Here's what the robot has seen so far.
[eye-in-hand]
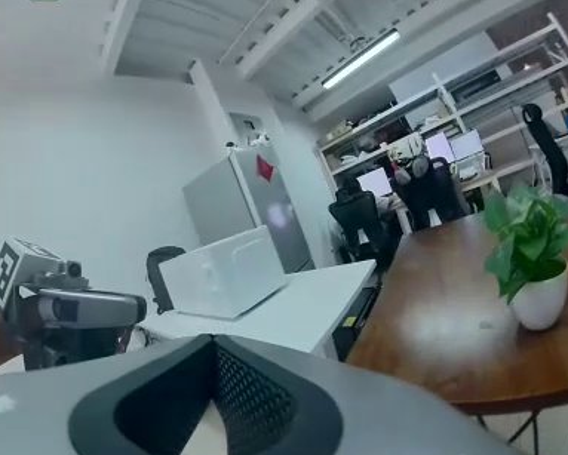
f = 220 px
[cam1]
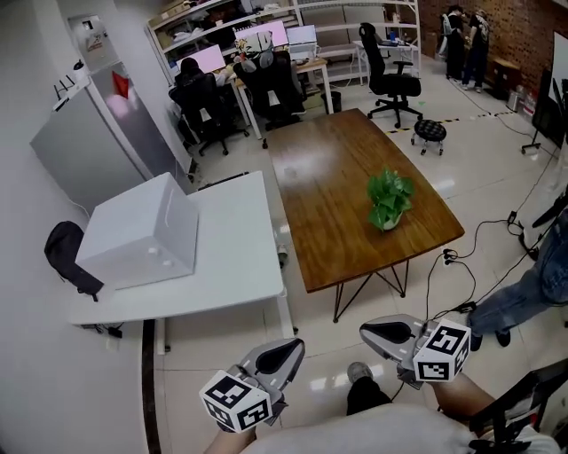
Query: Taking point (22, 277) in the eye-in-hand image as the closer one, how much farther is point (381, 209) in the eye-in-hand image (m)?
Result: 2.38
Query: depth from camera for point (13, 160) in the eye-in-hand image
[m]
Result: 0.68
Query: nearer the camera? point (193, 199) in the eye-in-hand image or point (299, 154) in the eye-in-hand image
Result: point (193, 199) in the eye-in-hand image
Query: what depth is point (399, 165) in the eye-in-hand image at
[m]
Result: 1.75
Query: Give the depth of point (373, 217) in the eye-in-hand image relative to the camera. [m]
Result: 2.33
